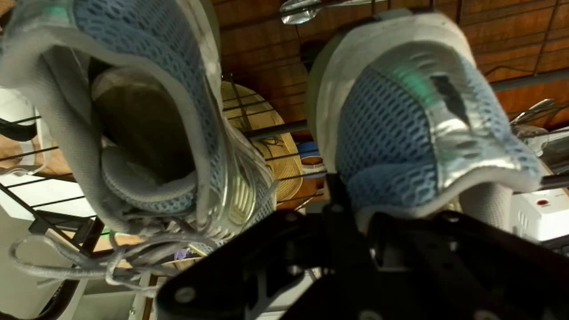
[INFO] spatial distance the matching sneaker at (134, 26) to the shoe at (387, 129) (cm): 10.5
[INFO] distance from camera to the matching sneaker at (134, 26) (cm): 12.5
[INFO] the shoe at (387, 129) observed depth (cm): 12.5
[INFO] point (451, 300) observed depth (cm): 7.4
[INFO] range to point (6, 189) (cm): 71.5
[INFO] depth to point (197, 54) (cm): 16.8
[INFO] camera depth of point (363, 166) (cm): 13.2
